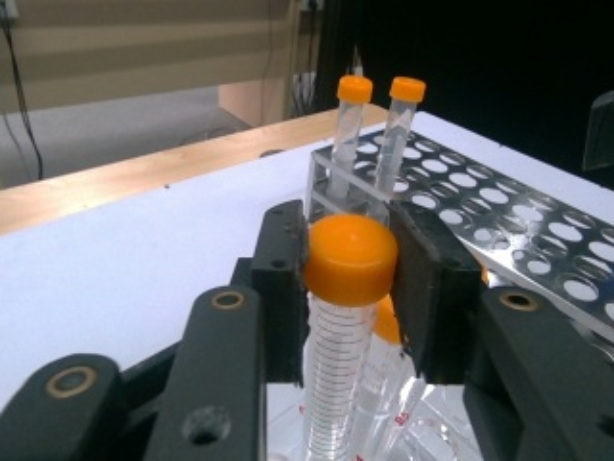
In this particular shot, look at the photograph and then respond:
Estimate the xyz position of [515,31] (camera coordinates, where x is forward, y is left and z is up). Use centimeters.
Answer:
(103.6, -51.9, 49.5)

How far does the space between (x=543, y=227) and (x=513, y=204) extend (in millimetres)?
26

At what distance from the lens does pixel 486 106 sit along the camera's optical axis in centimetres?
115.4

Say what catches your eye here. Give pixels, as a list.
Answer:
- clear graduated tube [338, 356]

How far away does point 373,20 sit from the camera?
1392mm

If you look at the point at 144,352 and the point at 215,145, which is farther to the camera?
the point at 215,145

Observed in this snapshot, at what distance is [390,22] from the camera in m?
1.33

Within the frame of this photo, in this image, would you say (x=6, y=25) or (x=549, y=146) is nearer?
(x=549, y=146)

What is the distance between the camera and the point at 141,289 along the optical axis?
27.4 centimetres

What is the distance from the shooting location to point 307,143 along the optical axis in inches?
20.84

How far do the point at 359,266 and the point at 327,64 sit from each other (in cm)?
151.6

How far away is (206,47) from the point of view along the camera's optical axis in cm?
152.8

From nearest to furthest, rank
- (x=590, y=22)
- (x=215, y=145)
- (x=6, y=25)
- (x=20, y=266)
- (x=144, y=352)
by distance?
1. (x=144, y=352)
2. (x=20, y=266)
3. (x=215, y=145)
4. (x=590, y=22)
5. (x=6, y=25)

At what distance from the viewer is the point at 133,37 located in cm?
136.7

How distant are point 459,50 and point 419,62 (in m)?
0.15

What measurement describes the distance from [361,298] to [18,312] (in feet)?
0.80

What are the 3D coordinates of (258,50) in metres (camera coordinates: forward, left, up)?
(1.659, 0.195, 0.717)

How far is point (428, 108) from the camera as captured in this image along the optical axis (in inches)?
51.74
